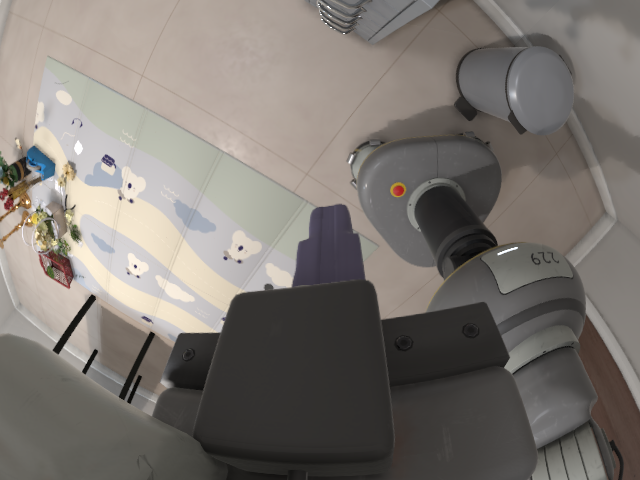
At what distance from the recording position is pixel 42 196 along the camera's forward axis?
3.719 ft

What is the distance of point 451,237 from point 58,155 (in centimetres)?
178.5

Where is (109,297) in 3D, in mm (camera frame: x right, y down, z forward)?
(-1470, 402, 1568)

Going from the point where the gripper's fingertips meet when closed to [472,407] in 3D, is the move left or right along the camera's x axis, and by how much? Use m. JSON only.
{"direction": "right", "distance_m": 0.024}

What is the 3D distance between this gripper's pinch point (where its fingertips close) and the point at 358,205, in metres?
0.991

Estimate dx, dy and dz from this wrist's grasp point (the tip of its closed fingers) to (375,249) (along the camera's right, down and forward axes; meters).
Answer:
(0.239, 0.050, 1.081)

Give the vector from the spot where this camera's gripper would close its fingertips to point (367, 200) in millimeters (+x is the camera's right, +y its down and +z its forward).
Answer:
(135, -111, 676)

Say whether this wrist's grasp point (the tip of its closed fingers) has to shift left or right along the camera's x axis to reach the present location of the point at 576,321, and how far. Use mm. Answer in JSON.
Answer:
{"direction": "right", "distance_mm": 385}

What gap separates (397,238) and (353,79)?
563 millimetres

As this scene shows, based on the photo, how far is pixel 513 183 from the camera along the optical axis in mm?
1021

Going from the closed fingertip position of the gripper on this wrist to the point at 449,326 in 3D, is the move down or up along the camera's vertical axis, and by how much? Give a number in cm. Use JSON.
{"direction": "down", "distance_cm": 3.0}

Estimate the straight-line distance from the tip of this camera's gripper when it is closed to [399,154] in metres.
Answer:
0.670

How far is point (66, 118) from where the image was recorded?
893 millimetres

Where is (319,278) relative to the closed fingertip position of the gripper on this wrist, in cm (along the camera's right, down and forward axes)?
(-0.8, 2.2, -5.3)

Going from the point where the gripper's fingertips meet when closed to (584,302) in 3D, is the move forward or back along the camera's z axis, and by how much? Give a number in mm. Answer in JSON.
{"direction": "forward", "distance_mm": 151}

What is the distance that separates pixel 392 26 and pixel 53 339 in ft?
12.533

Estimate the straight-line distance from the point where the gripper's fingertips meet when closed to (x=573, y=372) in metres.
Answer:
0.376

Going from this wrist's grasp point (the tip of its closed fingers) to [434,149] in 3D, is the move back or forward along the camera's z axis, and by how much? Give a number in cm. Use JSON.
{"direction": "forward", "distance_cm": 57.3}

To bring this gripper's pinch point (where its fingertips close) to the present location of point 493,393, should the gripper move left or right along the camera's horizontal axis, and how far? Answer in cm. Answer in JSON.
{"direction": "right", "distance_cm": 3.0}

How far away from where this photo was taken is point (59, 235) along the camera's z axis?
46.87 inches
